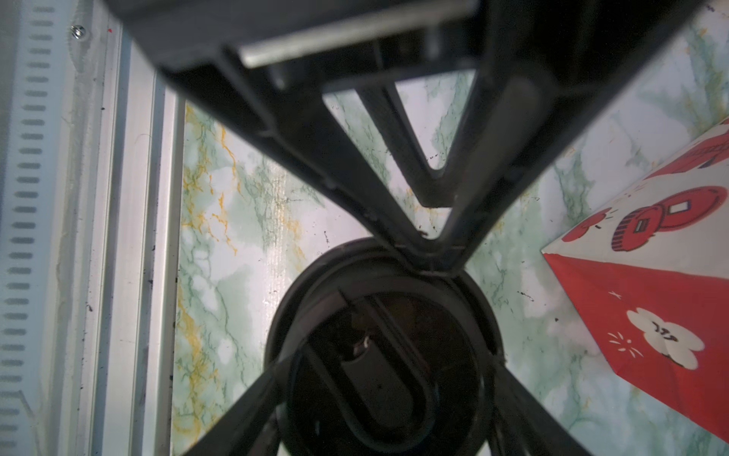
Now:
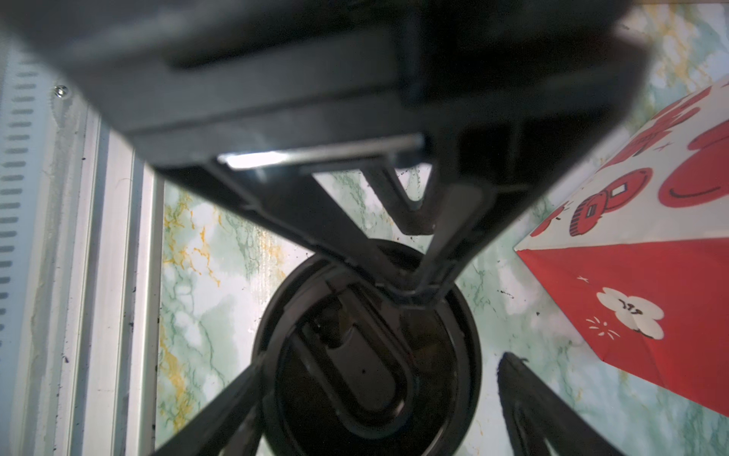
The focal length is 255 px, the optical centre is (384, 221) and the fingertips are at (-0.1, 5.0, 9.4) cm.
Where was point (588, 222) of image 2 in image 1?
[636, 238]
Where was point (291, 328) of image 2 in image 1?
[302, 340]
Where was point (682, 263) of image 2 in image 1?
out of view
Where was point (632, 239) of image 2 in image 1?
[692, 269]
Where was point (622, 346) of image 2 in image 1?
[643, 366]
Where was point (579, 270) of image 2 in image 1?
[614, 286]
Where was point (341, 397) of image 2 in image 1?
[355, 411]
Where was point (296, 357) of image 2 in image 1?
[309, 367]
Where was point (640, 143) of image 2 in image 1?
[708, 153]
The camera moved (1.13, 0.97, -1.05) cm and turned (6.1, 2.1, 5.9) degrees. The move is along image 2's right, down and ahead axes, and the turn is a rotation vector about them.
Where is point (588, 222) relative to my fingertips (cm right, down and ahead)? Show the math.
Match in image 1: (636, 238)
Lens distortion: small
Corrected for the turn = (636, 238) rotated by (-6.1, -2.1, -5.9) degrees = (622, 239)
Parallax in x = 622 - 588 = 34 px
Pixels from centre = 622 - 384 = 238 px
Depth = (focal length × move right - pixels from centre × move ahead) / parallax = (255 × 1.13 - 238 × (-1.05)) / 34 = (288.15 - (-249.9)) / 34 = 538.05 / 34 = 15.8 cm
Right of the camera = (x - centre x) × depth / focal length = (588 - 384) × 15.8 / 255 = 12.6 cm
Down from the camera = (y - centre y) × depth / focal length = (222 - 221) × 15.8 / 255 = 0.1 cm
Offset = (right, down, depth) - fingertips = (12.6, 0.1, 15.8) - (-0.1, 5.0, 9.4) = (12.7, -4.9, 6.4) cm
Between the fingers? no
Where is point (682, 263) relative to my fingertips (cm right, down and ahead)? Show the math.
Match in image 1: out of view, so can't triangulate
Depth by eye ≈ 10.9 cm
Right of the camera = (x - centre x) × depth / focal length = (682 - 384) × 10.9 / 255 = 12.7 cm
Down from the camera = (y - centre y) × depth / focal length = (263 - 221) × 10.9 / 255 = 1.8 cm
Offset = (right, down, depth) - fingertips = (12.7, 1.8, 10.9) - (-0.1, 5.0, 9.4) = (12.8, -3.2, 1.5) cm
Between the fingers? no
